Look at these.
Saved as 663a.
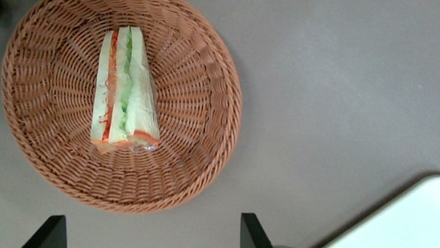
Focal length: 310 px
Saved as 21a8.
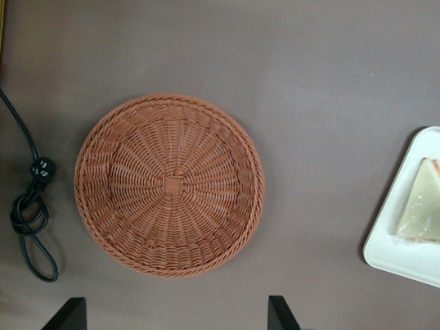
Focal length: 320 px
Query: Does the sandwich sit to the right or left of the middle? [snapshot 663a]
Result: left
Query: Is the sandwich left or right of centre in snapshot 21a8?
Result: right
